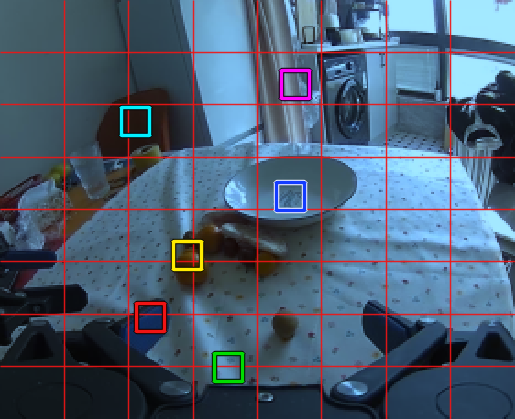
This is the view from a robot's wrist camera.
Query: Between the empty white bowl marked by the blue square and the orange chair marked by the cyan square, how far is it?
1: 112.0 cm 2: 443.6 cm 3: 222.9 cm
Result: 1
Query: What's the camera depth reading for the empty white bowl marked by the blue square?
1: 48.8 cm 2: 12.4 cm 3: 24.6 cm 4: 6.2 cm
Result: 1
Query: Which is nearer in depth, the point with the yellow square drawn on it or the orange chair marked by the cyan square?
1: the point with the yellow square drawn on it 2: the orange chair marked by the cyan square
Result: 1
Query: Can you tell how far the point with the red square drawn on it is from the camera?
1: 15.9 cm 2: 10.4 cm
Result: 2
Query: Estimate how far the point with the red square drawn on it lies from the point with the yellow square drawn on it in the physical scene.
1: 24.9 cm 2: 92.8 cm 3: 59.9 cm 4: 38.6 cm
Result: 1
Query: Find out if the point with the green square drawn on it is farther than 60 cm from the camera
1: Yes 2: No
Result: 2
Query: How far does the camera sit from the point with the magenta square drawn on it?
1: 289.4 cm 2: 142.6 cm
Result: 2
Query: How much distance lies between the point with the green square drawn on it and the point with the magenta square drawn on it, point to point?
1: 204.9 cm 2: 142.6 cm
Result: 2
